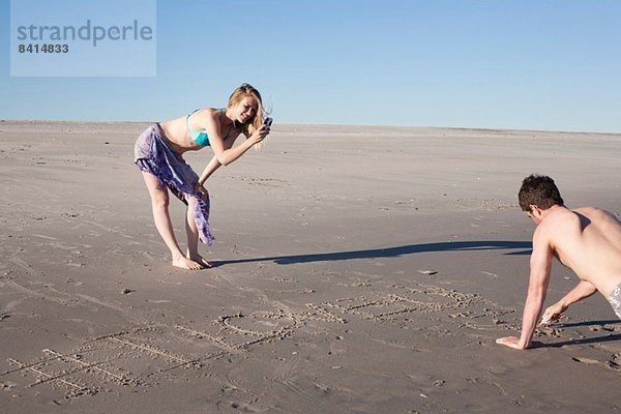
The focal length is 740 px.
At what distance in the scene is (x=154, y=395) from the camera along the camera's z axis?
338 cm

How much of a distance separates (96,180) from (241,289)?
757 cm

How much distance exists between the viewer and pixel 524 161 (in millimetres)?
19391

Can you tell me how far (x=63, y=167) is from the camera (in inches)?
547

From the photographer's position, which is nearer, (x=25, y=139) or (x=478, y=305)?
(x=478, y=305)

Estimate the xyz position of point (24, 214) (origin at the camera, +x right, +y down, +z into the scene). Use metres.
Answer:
(-3.37, 0.09, 8.67)

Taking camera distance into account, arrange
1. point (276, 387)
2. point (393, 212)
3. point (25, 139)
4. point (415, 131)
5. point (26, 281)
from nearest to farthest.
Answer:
point (276, 387) → point (26, 281) → point (393, 212) → point (25, 139) → point (415, 131)

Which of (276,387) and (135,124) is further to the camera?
(135,124)

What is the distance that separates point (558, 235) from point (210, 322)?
2132 millimetres

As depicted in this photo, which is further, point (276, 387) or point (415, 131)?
point (415, 131)

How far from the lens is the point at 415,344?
13.8 feet

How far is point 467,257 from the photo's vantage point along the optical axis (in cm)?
681

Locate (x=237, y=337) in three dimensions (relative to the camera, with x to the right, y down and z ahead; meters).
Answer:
(-0.42, 0.76, 4.28)

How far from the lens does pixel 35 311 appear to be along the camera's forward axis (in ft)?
15.6

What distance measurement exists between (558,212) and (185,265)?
3.27 m

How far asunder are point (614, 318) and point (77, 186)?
872cm

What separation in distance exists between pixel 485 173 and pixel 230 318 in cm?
1201

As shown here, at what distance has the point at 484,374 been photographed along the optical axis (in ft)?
12.2

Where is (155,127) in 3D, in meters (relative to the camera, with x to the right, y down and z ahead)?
(-1.34, -0.69, 6.39)

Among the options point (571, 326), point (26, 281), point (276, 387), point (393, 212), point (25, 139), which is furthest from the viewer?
point (25, 139)

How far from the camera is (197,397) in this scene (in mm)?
3357

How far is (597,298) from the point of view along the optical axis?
5262 mm

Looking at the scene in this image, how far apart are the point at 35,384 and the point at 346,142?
22487 mm
